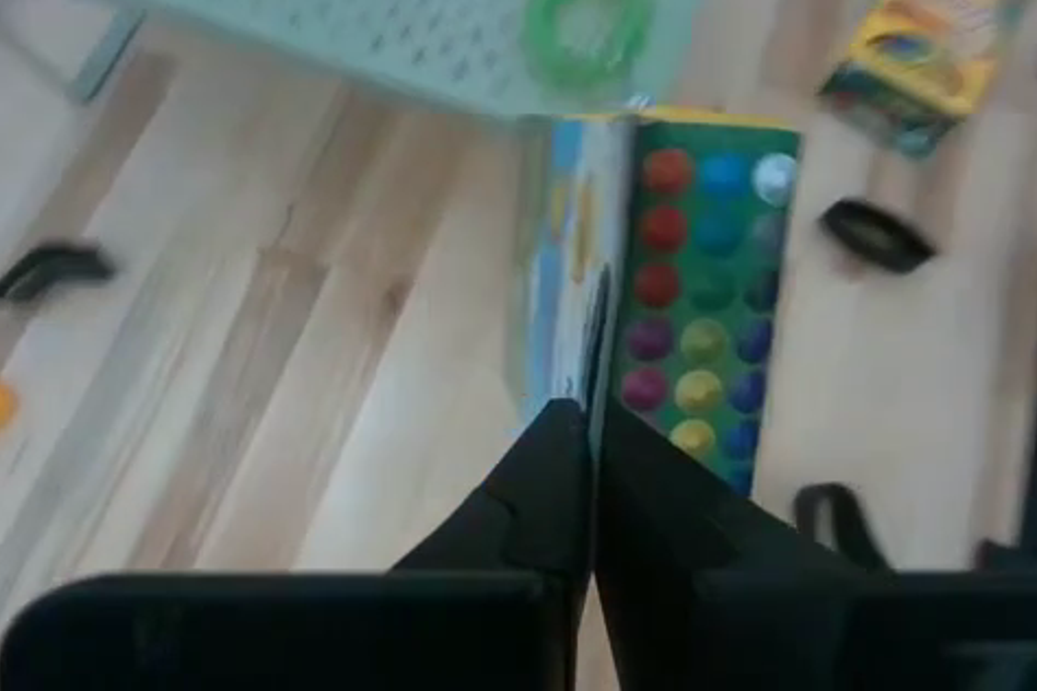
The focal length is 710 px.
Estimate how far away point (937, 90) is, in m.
0.382
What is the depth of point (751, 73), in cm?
41.4
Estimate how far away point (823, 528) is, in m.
0.334
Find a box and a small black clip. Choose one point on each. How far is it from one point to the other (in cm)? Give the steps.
Box: at (913, 77), depth ≈ 38.4 cm
Small black clip: at (62, 263), depth ≈ 35.0 cm
Gap across the image ≈ 45.5 cm
Depth gap = 38.4 − 35.0 = 3.4 cm
Total distance = √(gap across the image² + depth gap²) = √(45.5² + 3.4²) = 45.6 cm
